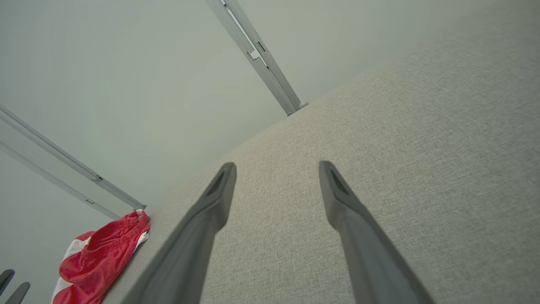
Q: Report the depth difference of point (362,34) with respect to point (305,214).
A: Point (362,34) is farther by 404 mm.
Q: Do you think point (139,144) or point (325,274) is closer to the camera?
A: Point (325,274) is nearer the lens.
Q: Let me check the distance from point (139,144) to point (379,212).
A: That's roughly 1012 mm.
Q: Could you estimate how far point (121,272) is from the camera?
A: I'd say 424 mm.
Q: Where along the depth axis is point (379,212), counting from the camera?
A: Roughly 194 mm.
